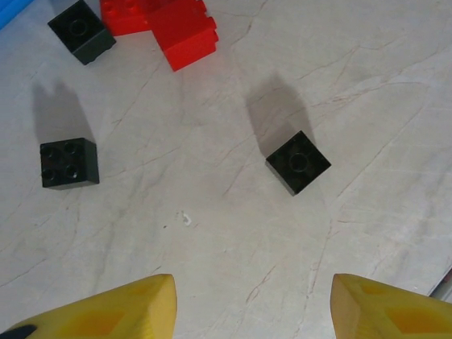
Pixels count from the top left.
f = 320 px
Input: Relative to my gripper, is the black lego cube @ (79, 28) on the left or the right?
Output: Left, I think.
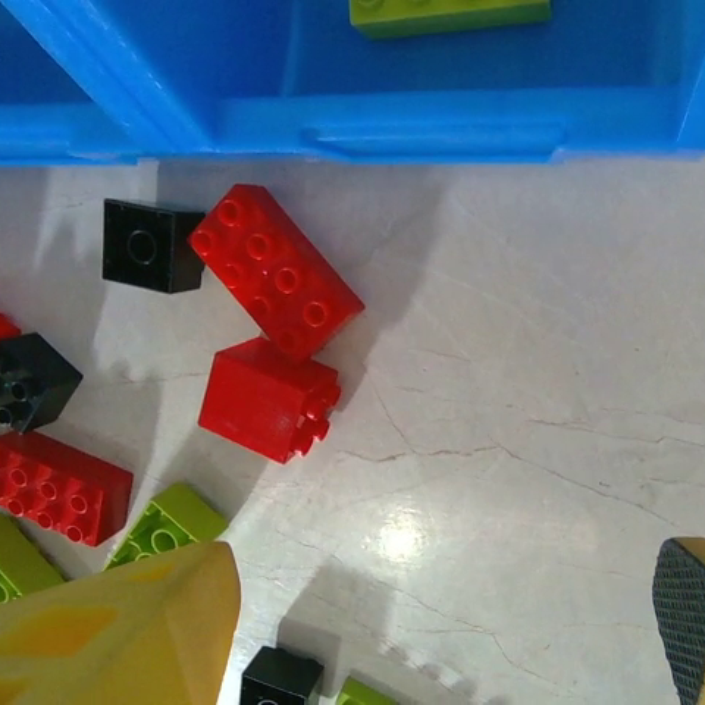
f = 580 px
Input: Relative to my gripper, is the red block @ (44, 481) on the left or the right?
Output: Left, I think.
